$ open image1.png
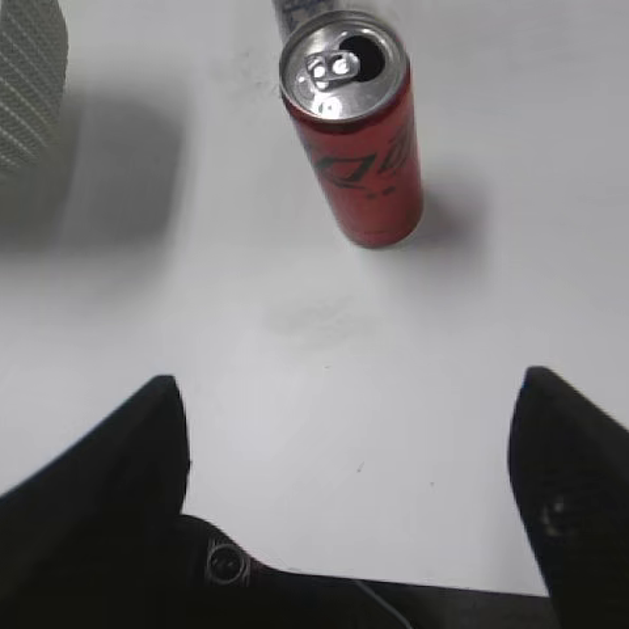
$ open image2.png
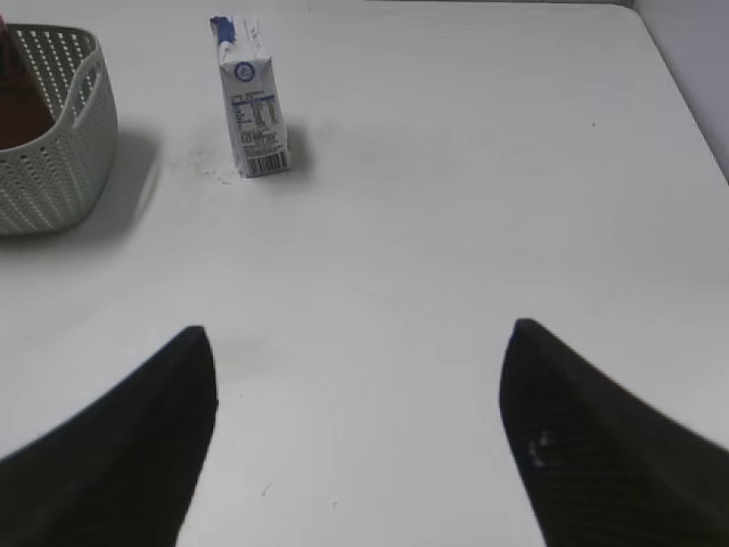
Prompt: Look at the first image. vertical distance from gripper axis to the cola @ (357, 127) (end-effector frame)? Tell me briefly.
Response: Just 1.1in up.

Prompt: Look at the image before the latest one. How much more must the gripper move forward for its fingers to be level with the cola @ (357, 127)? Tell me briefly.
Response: 6.0in more.

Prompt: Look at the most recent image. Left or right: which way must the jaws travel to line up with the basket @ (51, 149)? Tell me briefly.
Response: It's left for the basket @ (51, 149).

